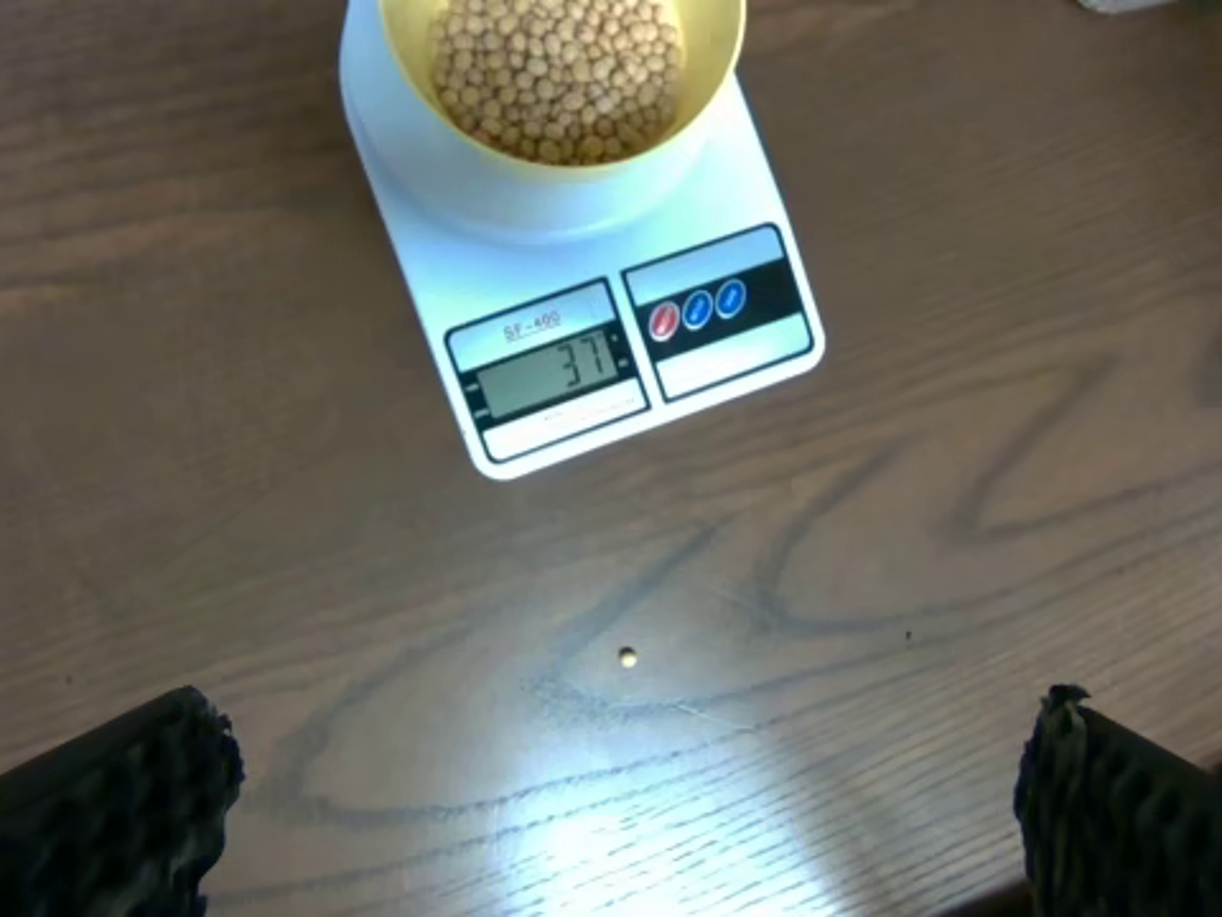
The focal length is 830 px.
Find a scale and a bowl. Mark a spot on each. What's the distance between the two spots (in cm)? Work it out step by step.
Scale: pixel (614, 304), depth ≈ 32.9 cm
Bowl: pixel (711, 62), depth ≈ 28.8 cm
Difference across the image ≈ 8.5 cm
Depth difference = 32.9 - 28.8 = 4.1 cm
Distance = sqrt(difference across the image^2 + depth difference^2) = sqrt(8.5^2 + 4.1^2) = 9.4 cm
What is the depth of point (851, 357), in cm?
36.1
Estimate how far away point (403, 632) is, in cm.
33.3
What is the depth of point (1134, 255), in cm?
37.9
